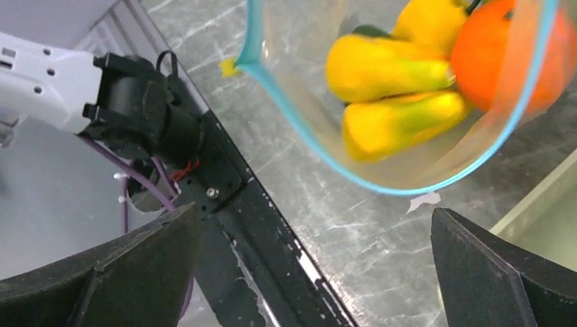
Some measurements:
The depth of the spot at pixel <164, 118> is 431 mm.
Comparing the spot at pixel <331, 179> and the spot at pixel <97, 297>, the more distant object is the spot at pixel <331, 179>.
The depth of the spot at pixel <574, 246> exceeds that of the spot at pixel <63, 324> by 238 mm.
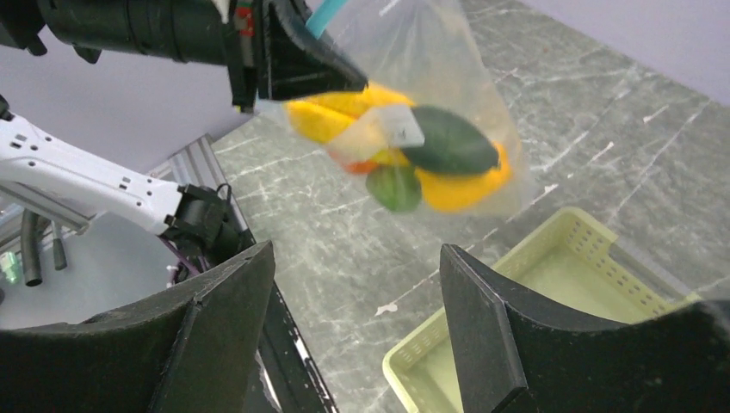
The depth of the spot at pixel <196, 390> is 85 mm.
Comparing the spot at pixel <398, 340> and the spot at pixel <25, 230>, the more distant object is the spot at pixel <25, 230>.
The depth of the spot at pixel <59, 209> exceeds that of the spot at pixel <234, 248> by 99 mm.
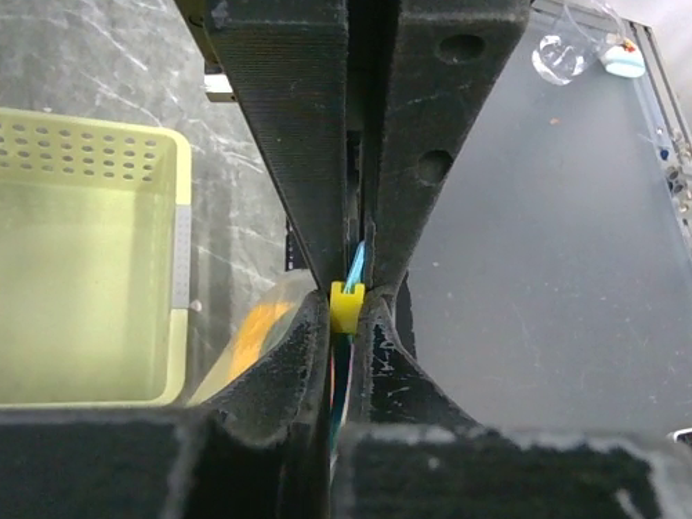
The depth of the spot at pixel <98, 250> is 482 mm.
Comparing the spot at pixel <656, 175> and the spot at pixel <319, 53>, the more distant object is the spot at pixel <656, 175>.
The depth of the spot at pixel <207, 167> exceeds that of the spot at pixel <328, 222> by 412 mm.
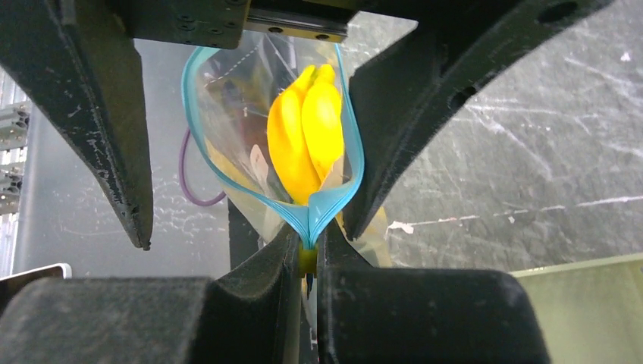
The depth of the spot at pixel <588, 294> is 372 mm.
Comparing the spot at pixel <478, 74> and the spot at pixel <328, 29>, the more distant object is the spot at pixel <328, 29>.
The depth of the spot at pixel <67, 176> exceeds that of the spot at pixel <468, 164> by 122 mm.
